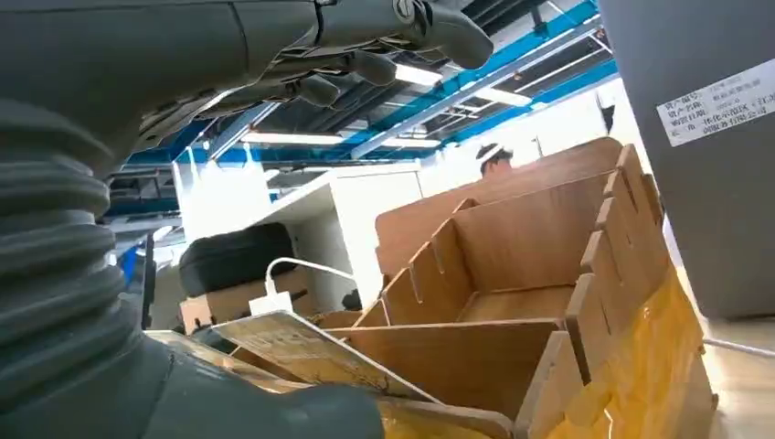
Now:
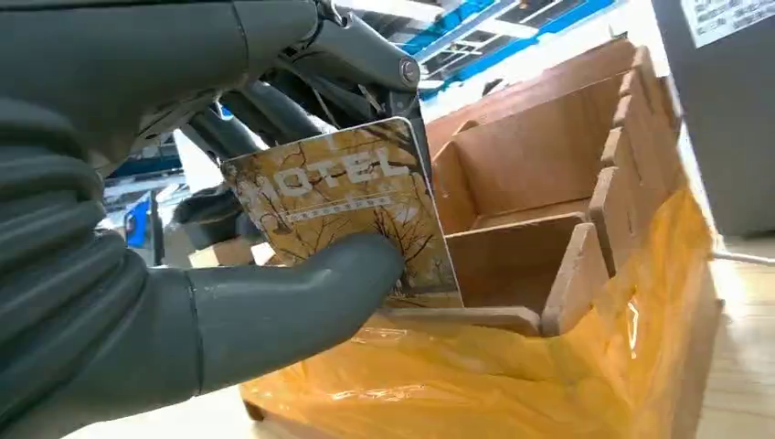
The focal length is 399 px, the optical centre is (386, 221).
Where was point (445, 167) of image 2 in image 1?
[443, 245]
